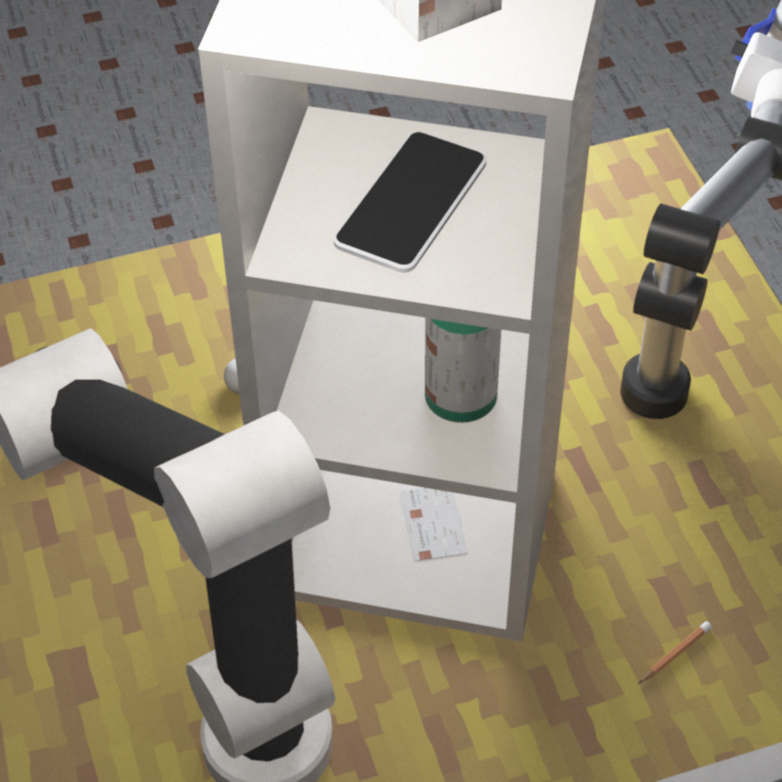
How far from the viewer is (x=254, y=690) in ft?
4.83

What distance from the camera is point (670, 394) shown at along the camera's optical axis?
1841 millimetres

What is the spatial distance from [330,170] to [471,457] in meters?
0.28

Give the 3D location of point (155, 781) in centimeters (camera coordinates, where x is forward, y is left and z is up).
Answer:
(160.0, 21.5, -35.7)

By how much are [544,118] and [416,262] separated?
1966 mm

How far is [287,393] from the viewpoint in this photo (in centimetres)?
158.2

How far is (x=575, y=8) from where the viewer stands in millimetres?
1224

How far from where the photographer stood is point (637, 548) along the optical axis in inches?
69.25

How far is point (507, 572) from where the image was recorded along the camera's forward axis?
172.2 cm

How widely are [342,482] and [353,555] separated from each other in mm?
92

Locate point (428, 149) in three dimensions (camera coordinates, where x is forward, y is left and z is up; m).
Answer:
(1.448, -0.031, 0.199)

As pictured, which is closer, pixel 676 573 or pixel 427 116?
pixel 676 573

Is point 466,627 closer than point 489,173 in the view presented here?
No

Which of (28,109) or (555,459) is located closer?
(555,459)

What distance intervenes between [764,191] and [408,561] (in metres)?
1.64

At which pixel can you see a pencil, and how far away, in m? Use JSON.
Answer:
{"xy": [676, 651], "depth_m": 1.674}

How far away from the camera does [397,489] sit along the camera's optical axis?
1.79 metres

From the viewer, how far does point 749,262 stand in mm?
2010
